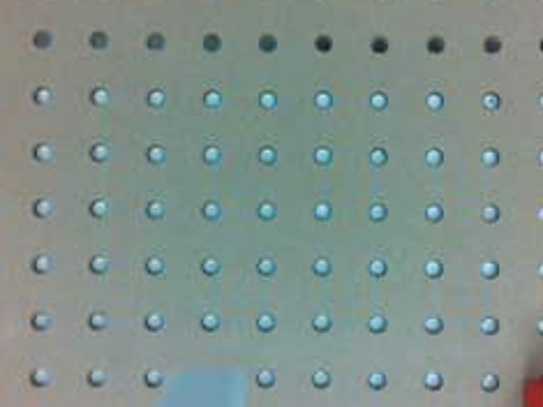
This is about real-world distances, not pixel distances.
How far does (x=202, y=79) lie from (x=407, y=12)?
0.098 m

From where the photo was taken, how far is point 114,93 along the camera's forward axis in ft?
1.056

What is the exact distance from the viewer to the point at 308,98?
0.321 metres

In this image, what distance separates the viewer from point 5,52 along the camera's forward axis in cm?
32.3

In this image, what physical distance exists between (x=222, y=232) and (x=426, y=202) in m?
0.093

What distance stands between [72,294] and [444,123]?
185mm

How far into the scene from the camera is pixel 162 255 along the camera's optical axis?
321 mm

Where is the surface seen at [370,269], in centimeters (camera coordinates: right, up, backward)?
(4.5, -3.0, -32.2)

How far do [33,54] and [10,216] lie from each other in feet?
0.241

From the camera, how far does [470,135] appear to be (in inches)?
12.64

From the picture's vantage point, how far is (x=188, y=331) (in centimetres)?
32.0

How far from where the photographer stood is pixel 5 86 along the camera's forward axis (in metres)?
0.323

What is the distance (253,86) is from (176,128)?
39mm

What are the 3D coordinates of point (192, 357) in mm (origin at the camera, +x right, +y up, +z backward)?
(-35, -69, -320)

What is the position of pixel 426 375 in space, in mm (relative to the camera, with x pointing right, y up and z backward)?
(70, -78, -321)

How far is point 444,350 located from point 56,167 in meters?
0.193

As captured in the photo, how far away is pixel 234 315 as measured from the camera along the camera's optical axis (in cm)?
32.0

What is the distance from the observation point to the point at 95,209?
0.324 m
